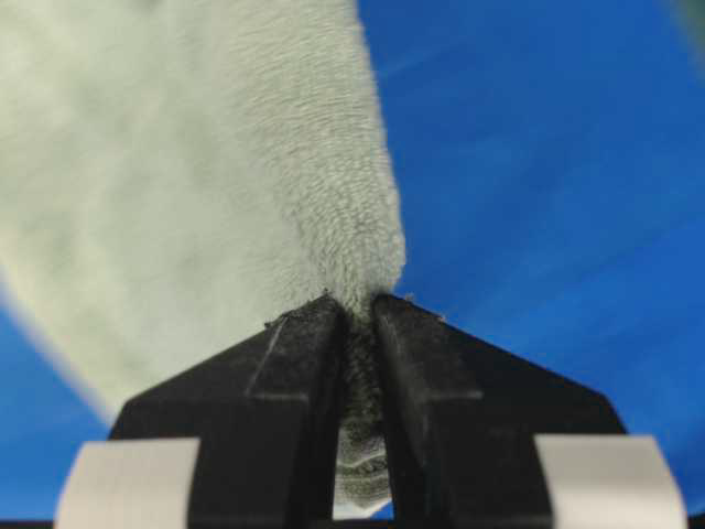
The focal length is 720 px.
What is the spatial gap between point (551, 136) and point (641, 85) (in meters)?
0.07

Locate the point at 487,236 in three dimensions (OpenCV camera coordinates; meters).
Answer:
(0.087, -0.024, 0.449)

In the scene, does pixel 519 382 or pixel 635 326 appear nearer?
pixel 519 382

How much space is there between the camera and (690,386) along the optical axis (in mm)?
453

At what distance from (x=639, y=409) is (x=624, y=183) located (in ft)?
0.48

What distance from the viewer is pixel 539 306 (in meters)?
0.45

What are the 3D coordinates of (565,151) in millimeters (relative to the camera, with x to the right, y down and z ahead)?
(142, -80, 466)

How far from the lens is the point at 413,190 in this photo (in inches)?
17.61

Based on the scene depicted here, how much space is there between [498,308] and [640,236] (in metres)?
0.11

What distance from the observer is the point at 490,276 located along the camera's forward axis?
0.45 m

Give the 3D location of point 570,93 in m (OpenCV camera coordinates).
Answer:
(0.146, -0.120, 0.472)

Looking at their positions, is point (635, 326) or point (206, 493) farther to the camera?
point (635, 326)

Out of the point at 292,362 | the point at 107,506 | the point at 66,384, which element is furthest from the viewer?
the point at 66,384

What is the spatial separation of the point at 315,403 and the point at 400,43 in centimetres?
40.9

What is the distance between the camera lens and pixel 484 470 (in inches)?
3.07

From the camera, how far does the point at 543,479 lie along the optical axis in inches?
3.07

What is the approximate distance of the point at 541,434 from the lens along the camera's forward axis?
0.262 ft

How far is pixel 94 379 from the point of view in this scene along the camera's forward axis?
1.295 feet

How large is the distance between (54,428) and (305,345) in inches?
13.14

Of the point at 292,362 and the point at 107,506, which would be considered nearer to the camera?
the point at 107,506

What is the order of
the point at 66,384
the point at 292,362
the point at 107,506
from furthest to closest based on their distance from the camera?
the point at 66,384 > the point at 292,362 > the point at 107,506

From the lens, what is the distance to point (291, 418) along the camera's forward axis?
0.08 meters

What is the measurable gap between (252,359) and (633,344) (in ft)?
1.32
